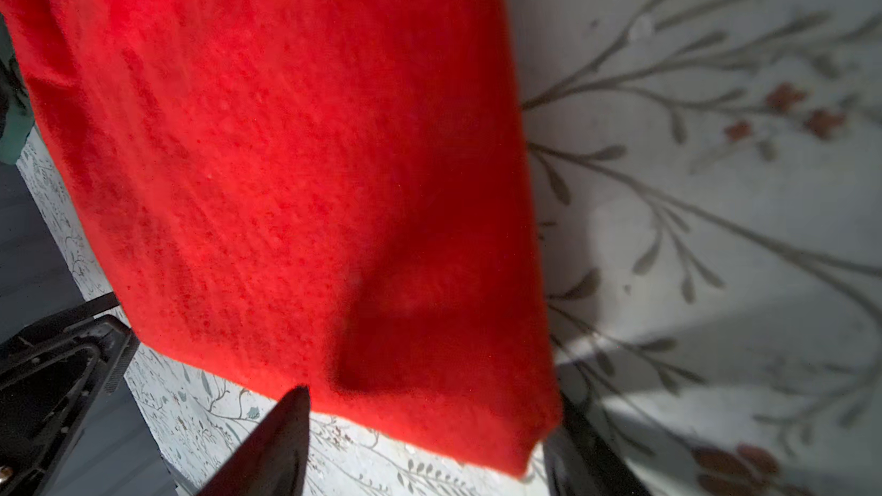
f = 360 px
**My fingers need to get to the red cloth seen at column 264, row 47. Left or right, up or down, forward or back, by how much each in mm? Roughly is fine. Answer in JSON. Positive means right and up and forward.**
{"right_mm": -35, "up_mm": 80, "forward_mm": 25}

